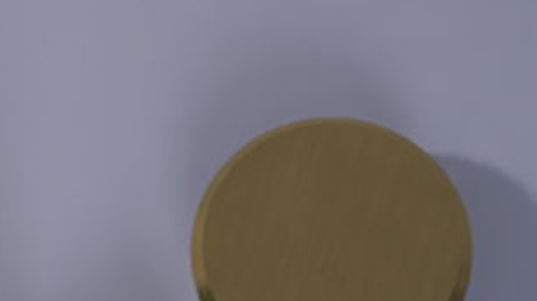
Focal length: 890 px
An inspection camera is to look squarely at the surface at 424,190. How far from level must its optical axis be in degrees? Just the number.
90
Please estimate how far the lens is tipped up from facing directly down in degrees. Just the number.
25
